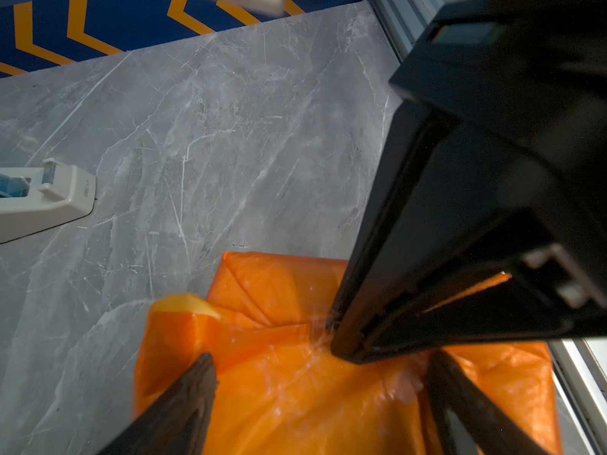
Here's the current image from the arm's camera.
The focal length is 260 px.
right of the claw: the white tape dispenser?
Answer:
no
Along the approach direction, how far is the white tape dispenser past the fingertips? Roughly is fine.
Answer:
roughly 174 mm
